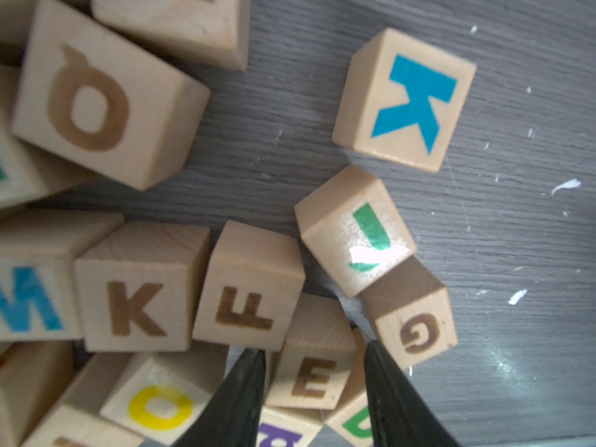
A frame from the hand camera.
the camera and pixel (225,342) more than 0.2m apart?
no

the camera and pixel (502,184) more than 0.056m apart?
yes

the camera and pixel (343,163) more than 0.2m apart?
no

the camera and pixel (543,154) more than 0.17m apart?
no

